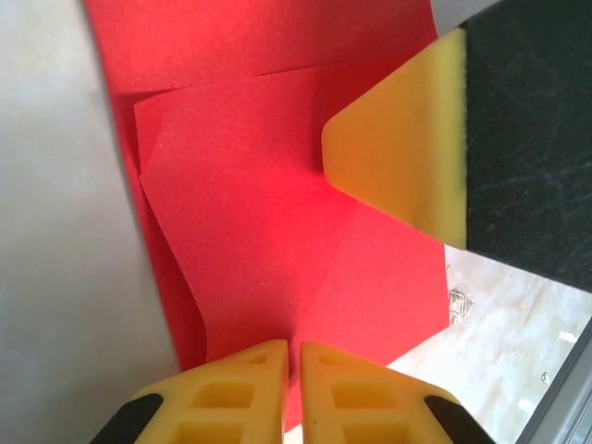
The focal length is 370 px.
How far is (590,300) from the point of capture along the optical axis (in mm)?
213

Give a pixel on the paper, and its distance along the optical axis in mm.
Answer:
(267, 214), 88 mm

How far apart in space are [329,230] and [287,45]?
4.7cm

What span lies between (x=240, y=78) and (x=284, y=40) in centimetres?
1.5

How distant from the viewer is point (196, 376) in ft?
0.233

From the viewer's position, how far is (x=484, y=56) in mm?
47

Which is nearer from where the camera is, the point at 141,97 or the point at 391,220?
the point at 141,97

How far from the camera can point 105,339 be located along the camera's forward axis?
72mm

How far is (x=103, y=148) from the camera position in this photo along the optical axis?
0.067 metres

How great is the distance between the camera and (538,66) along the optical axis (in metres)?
0.045

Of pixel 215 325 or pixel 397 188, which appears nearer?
pixel 397 188

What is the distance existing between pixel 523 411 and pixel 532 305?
0.056 meters

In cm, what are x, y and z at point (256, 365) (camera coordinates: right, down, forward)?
(-0.7, 2.9, 7.5)

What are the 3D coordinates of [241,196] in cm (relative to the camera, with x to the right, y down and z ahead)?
(-1.1, -0.7, 8.4)

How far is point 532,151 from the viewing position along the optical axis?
0.047 m

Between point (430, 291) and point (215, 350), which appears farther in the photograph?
point (430, 291)

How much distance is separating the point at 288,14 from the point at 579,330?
0.782 feet

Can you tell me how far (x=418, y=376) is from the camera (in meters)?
0.129
